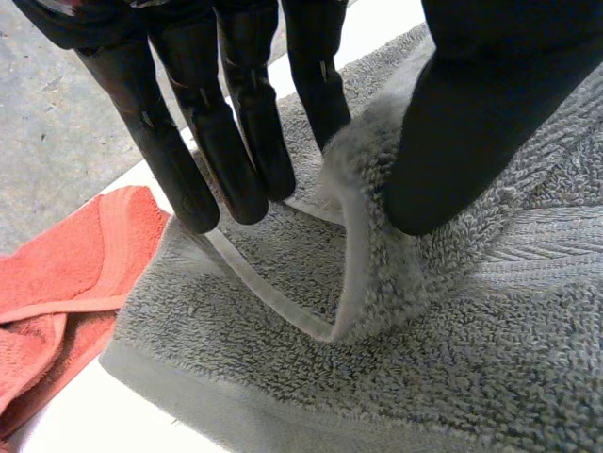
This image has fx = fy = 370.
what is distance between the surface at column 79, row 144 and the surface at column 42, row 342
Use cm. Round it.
39 centimetres
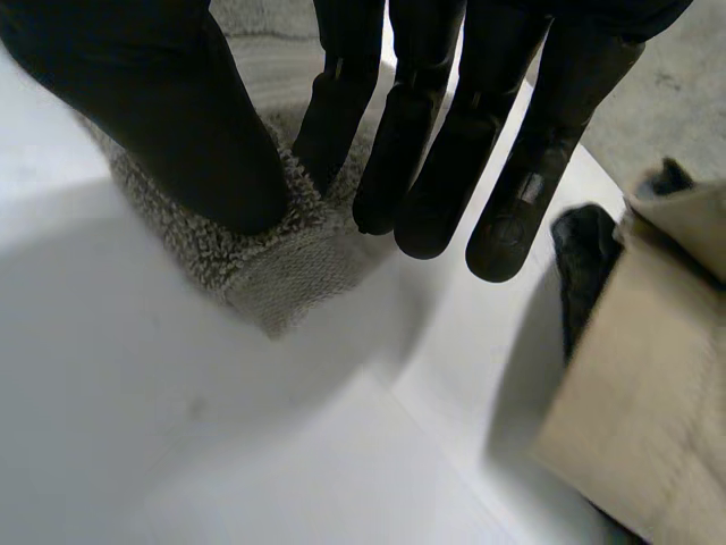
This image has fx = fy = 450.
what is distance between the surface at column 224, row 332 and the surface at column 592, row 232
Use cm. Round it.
25 centimetres
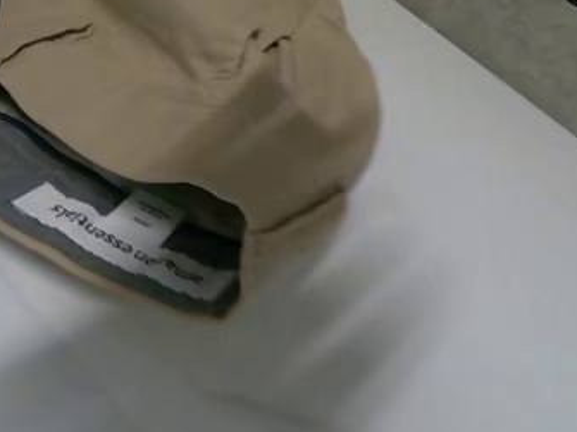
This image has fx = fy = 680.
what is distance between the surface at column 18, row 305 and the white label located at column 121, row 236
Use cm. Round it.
5 centimetres
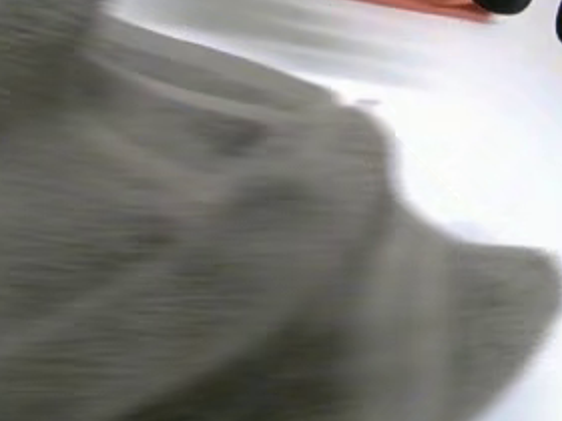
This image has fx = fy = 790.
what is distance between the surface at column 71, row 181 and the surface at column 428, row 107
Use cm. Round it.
24 centimetres
